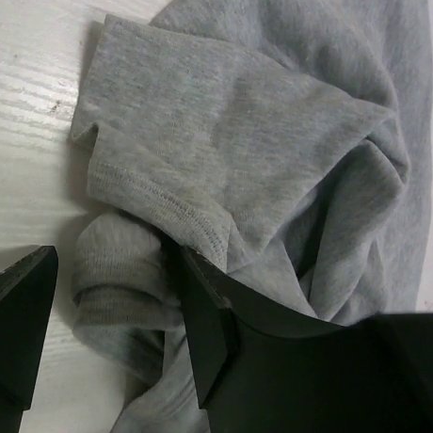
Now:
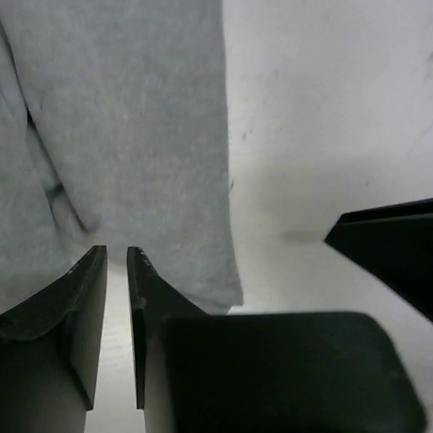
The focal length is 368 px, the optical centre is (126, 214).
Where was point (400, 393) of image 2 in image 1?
on the gripper
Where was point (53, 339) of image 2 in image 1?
on the gripper
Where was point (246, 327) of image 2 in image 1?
on the gripper
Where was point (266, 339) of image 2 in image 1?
on the gripper
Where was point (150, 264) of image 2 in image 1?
on the gripper
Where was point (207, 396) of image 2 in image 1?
on the gripper
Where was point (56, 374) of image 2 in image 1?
on the gripper
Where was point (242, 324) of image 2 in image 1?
on the gripper
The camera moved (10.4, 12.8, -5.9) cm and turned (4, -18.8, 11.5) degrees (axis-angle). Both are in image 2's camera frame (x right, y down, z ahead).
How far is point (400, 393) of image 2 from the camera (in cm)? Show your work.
Same point in image 1: it moves with the camera, so can't triangulate
Depth: about 3.0 cm
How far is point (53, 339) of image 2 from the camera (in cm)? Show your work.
Same point in image 1: it moves with the camera, so can't triangulate
Depth: about 5.9 cm
